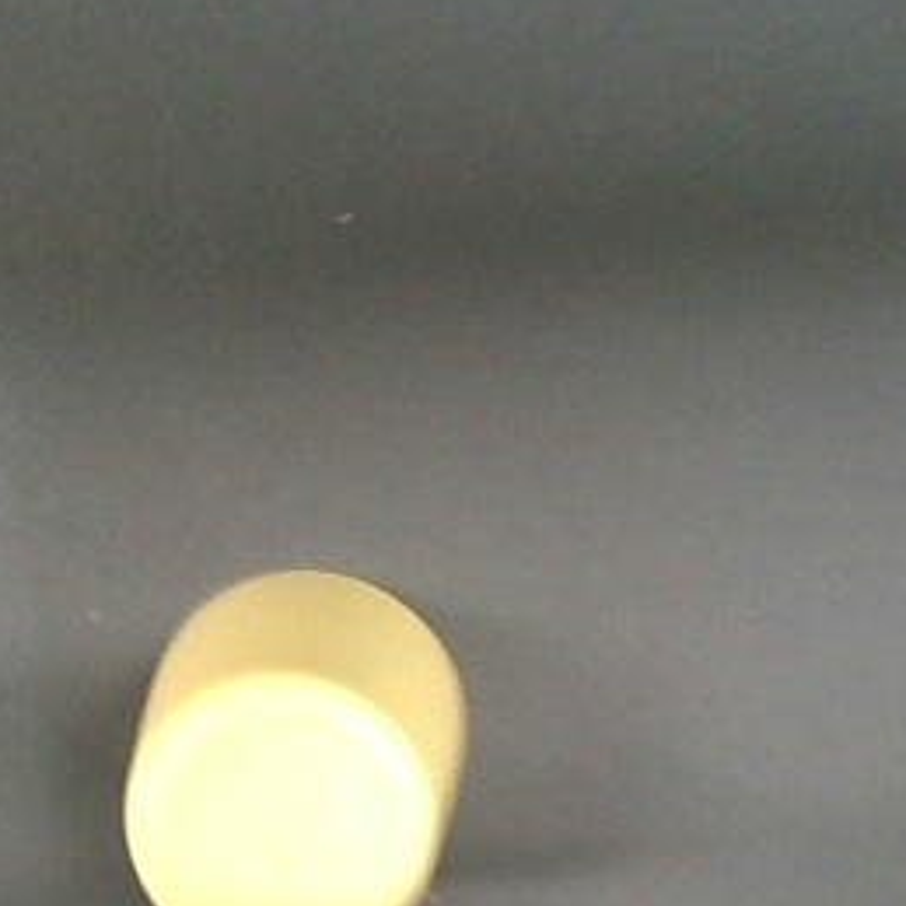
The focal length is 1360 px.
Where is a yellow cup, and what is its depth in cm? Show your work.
Location: (299, 753)
Endpoints: (143, 734), (448, 810)
Size in the image = sqrt((448 - 143)^2 + (810 - 734)^2) = 314 px
Real size ≈ 5.9 cm
Depth = focal length * real size / size in the image = 1360 * 5.9 / 314 = 25.6 cm
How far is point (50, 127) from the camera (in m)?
0.308
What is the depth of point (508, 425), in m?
0.319
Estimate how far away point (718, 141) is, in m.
0.309
